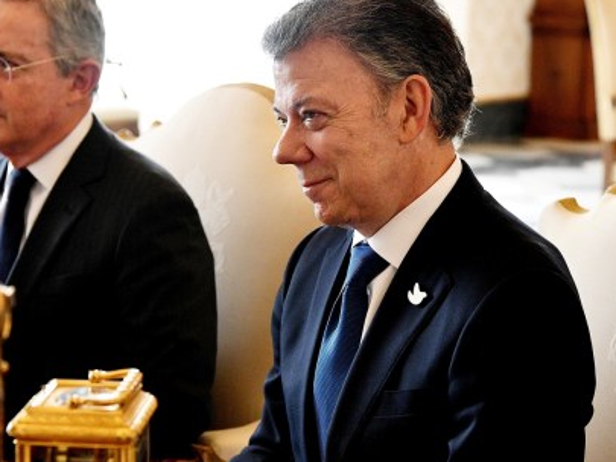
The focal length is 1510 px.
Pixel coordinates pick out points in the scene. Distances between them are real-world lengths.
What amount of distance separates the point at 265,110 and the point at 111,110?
1936 mm

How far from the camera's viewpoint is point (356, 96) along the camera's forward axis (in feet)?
6.17

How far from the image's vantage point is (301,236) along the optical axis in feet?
8.90

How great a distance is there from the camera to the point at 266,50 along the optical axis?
1963 mm

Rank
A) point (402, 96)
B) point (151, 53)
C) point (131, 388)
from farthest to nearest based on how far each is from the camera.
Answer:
1. point (151, 53)
2. point (402, 96)
3. point (131, 388)

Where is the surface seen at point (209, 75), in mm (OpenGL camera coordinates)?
(-590, 930, -9014)

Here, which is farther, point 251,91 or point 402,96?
point 251,91

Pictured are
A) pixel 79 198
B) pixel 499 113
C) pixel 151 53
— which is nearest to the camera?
pixel 79 198

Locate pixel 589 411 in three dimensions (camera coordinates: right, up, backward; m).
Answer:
(0.33, -0.21, -1.78)

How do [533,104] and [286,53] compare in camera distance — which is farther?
[533,104]

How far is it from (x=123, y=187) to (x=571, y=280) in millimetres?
1062

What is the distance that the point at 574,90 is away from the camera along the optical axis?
10736 millimetres

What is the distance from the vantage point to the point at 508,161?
385 inches

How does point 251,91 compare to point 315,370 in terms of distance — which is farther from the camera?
point 251,91

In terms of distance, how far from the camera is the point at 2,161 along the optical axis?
288 centimetres

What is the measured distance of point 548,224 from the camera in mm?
2312

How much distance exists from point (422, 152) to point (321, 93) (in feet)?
0.49

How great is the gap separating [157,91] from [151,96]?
0.15 feet

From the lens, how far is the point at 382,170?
190 centimetres

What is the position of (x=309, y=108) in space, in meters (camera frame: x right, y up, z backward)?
(0.00, 0.15, -1.89)

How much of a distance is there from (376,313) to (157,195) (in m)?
0.81

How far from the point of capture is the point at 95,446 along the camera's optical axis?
4.50 feet

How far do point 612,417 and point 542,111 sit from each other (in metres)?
9.07
